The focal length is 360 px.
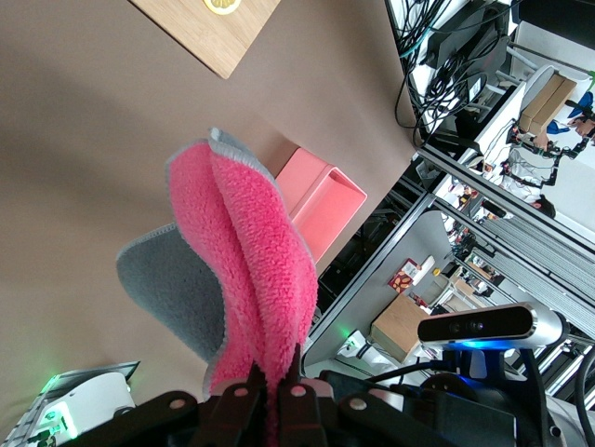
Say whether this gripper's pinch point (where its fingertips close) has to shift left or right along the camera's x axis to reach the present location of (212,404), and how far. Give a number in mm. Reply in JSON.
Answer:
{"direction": "left", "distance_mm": 19}

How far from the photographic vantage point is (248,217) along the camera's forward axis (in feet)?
0.503

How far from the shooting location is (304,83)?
0.652 m

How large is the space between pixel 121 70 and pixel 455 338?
46.7 cm

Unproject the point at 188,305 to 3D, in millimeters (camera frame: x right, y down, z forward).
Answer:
(-61, 43, 197)

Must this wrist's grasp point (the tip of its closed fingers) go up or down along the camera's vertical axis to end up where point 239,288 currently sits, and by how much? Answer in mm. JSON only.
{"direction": "up", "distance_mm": 38}

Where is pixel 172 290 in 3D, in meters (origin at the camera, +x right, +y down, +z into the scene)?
(-0.071, 0.035, 0.199)

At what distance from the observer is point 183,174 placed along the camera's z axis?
16.7 centimetres

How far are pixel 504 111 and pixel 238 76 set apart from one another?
1744 millimetres

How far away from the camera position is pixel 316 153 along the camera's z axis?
817mm

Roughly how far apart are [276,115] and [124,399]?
2.122ft

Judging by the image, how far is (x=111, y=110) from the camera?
0.442 m

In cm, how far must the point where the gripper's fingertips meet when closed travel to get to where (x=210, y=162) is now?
9.8

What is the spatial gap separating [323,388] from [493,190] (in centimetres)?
112.7

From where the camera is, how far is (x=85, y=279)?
0.576 meters

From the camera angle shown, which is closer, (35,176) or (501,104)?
(35,176)

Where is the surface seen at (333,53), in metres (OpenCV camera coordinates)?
(0.060, -0.318, 0.657)

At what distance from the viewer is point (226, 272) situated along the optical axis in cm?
14.9

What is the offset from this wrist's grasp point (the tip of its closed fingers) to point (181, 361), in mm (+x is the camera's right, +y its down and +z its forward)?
(-313, 303, 814)

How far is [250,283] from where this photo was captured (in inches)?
5.84

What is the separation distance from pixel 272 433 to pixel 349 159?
0.867m

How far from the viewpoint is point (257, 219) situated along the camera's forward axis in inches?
6.04

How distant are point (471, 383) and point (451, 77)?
951 mm

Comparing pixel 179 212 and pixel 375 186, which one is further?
pixel 375 186

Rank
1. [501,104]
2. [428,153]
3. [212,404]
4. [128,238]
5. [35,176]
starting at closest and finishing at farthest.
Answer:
[212,404]
[35,176]
[128,238]
[428,153]
[501,104]

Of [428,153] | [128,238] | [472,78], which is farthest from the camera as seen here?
[428,153]

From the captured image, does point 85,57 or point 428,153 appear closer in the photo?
point 85,57
